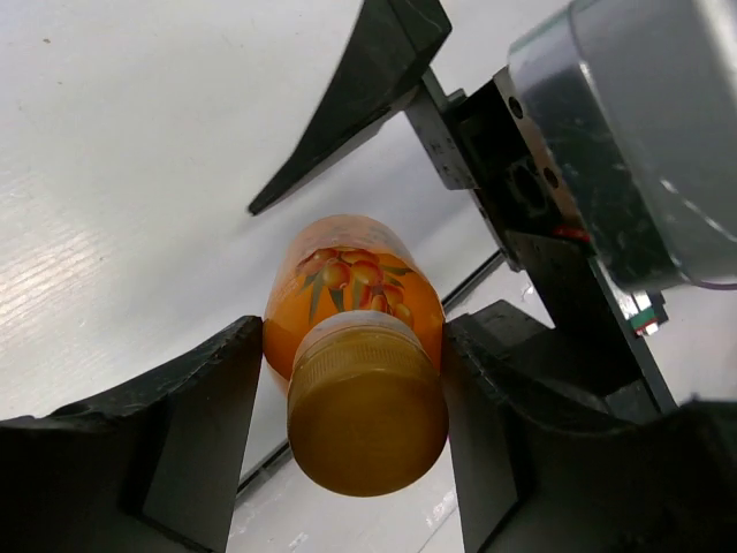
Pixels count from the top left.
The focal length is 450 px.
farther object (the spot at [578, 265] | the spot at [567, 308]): spot at [567, 308]
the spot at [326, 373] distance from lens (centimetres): 11
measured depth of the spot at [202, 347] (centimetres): 11
